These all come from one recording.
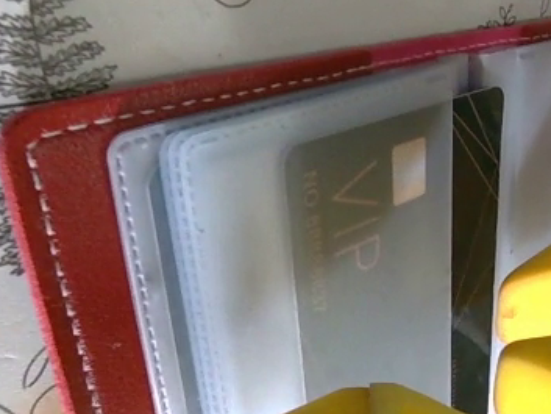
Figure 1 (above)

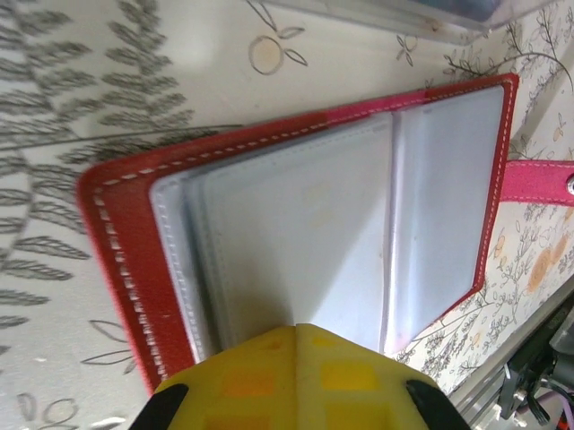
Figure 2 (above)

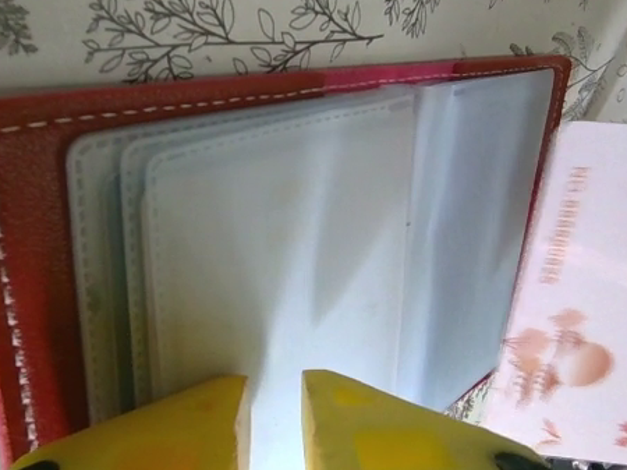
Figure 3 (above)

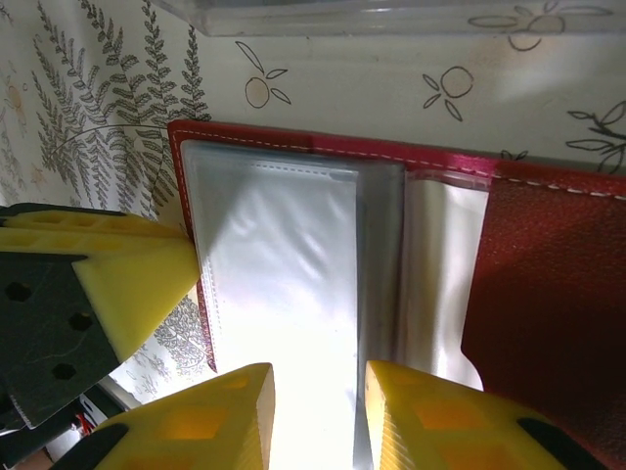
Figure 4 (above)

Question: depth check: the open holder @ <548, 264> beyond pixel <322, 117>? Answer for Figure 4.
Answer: No

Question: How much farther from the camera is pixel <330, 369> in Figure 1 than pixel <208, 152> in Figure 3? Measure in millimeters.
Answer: 31 millimetres

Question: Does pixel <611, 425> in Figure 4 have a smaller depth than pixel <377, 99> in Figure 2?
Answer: Yes

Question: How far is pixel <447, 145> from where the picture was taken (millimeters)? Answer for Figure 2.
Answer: 120 millimetres

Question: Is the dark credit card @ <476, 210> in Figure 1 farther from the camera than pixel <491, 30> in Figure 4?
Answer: Yes

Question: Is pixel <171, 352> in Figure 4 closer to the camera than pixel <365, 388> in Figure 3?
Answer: No

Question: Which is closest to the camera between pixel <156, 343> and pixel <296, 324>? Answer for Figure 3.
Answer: Pixel <156, 343>

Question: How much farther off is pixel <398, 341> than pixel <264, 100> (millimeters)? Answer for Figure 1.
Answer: 25 millimetres

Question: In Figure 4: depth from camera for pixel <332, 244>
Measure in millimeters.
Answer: 90 millimetres

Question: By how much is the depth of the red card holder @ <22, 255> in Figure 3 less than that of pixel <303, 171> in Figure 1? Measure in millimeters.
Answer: 30 millimetres

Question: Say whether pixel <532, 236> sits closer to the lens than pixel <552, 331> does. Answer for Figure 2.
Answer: Yes

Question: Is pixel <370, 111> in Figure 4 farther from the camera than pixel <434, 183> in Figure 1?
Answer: No

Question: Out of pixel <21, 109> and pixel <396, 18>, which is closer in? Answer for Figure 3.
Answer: Pixel <21, 109>

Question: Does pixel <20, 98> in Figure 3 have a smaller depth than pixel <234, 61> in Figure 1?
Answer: Yes

